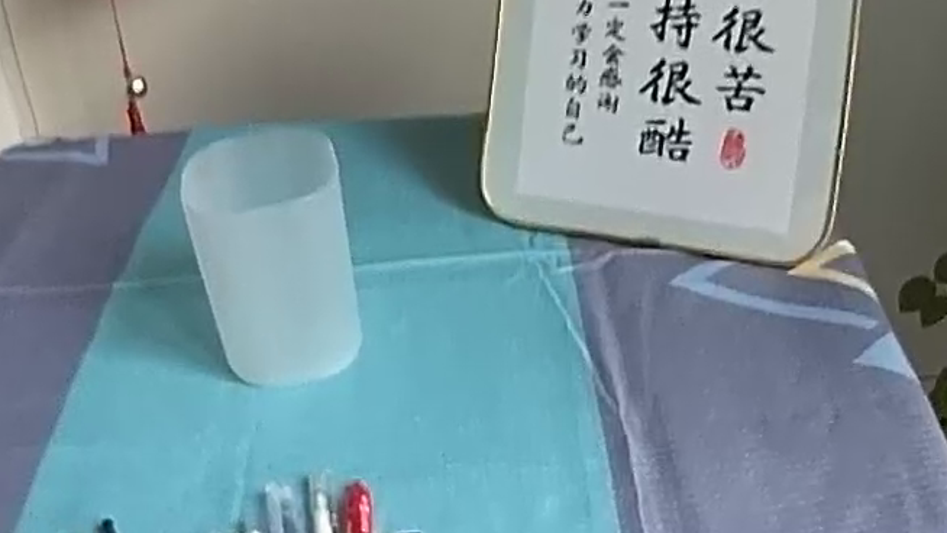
### To push the frosted cup out of the shot without it ever being centred, should the camera turn left or right?
right

### If the image were rotated by two quarter turns, would the frosted cup sit on the left or right?
right

